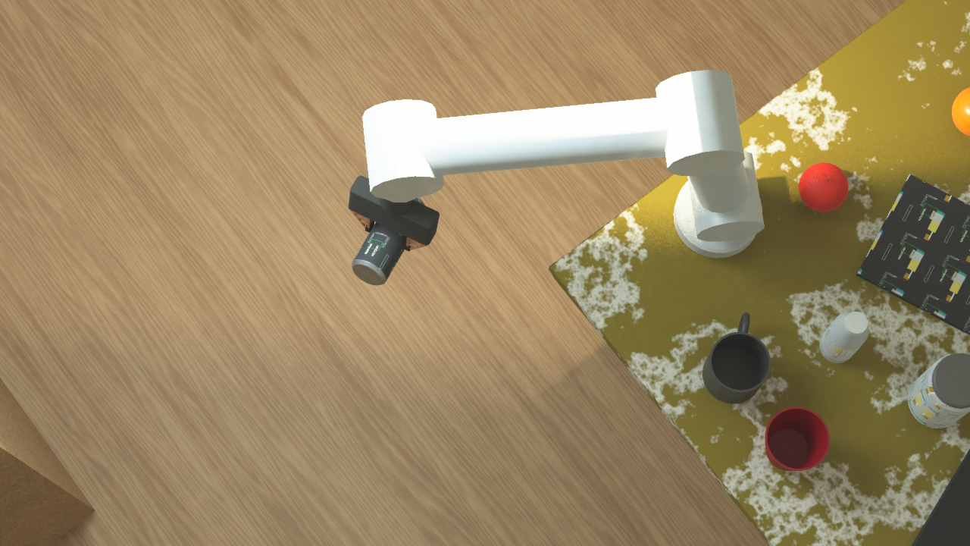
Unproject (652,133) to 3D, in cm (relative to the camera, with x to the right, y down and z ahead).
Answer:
(20.1, -16.8, 223.9)

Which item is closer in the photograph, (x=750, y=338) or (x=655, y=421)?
(x=750, y=338)

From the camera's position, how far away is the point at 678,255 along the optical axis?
104.36 inches

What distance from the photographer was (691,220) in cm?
262.8

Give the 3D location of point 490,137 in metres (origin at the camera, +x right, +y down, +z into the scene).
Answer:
(0.007, -0.167, 2.301)

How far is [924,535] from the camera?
2.537 meters

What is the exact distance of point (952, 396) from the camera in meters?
2.448

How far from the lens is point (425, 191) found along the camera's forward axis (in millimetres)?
2385

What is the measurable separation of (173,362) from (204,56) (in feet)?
1.890

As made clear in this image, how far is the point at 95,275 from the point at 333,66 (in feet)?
1.891

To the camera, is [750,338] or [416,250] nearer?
[750,338]

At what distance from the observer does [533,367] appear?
328.8 cm

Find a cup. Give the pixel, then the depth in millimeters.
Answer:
(796, 439), 2579 millimeters

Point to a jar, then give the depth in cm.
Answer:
(942, 392), 244.9 cm

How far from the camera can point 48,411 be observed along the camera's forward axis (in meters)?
3.266

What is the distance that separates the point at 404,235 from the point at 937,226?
76.5cm

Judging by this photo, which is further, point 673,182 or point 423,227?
point 673,182

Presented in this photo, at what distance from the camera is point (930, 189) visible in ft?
8.750

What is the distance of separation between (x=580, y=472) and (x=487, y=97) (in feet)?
2.329
